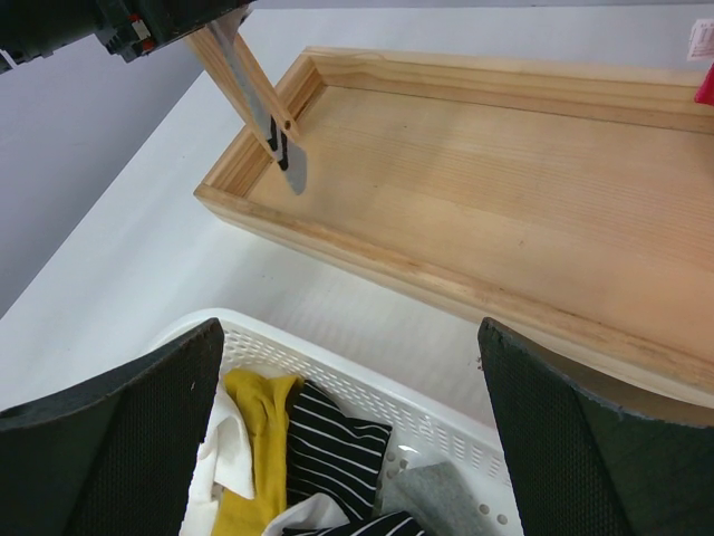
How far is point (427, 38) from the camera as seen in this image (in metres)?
0.544

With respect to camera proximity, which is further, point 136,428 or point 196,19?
point 196,19

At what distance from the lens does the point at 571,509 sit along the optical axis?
0.285 feet

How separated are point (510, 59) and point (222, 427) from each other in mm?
399

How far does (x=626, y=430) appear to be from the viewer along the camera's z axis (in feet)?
0.227

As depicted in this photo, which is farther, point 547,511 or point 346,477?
point 346,477

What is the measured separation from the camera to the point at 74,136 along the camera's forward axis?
648 mm

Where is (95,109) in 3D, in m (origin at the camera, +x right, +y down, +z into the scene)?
(-0.398, -0.244, 0.661)

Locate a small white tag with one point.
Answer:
[702,41]

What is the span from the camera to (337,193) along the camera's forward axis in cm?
46.2

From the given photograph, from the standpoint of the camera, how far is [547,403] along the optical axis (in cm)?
9.7

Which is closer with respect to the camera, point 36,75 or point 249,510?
point 249,510

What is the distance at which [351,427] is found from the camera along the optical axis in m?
0.320

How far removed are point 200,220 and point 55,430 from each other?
49.3 centimetres

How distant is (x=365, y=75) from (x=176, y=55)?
41.9 centimetres

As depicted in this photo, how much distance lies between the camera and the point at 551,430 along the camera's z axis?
9.5 cm

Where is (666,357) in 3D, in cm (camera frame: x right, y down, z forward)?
(17.7, 5.1, 24.6)

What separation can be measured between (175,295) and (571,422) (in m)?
0.467
